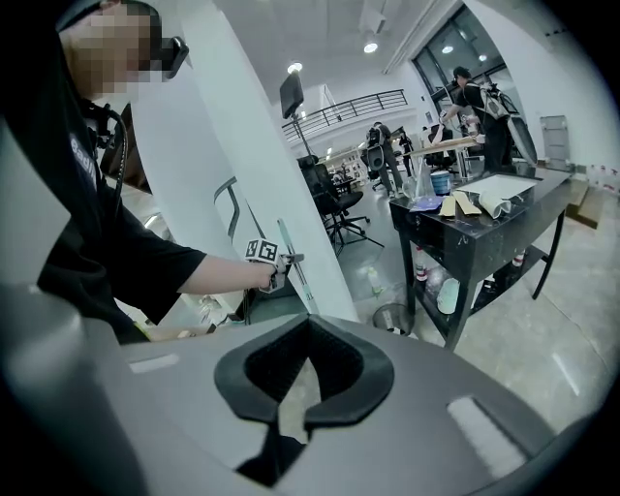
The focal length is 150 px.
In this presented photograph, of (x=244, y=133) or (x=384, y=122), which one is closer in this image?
(x=244, y=133)

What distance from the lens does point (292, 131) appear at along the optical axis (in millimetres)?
4916

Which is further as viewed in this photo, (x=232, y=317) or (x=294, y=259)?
(x=232, y=317)

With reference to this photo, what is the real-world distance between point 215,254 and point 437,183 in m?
1.522

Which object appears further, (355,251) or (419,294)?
(355,251)

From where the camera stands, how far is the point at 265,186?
482mm

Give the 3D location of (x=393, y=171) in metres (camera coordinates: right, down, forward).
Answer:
(1.542, -1.301, 2.346)

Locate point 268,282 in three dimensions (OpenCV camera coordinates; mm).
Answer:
(-124, 120, 417)

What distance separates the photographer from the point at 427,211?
1.303 feet

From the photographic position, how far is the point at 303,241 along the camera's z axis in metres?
0.553

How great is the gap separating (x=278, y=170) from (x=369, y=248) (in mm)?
1217

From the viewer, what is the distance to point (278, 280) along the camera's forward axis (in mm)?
441

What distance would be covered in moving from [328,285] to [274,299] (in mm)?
800

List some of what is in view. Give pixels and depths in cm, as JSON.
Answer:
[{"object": "pillar", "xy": [252, 175], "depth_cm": 46.9}]

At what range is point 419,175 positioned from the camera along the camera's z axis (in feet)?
1.600

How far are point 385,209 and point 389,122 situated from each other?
192.34 inches

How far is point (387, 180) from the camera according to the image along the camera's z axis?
2.430 metres

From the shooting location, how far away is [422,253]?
686 mm
